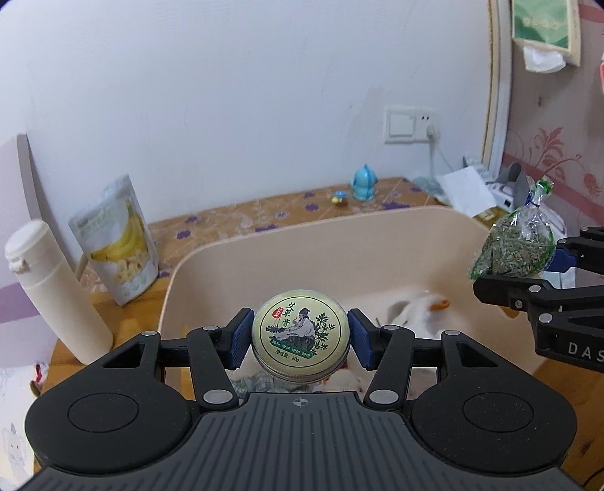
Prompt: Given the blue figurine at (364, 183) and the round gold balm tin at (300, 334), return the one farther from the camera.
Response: blue figurine

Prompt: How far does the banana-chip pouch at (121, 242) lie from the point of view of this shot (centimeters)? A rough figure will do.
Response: 33

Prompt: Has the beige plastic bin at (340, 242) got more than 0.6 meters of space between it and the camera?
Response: nope

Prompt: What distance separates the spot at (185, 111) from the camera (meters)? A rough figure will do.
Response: 0.45

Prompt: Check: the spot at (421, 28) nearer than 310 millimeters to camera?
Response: nope

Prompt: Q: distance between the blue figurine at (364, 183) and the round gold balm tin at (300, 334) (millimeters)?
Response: 456

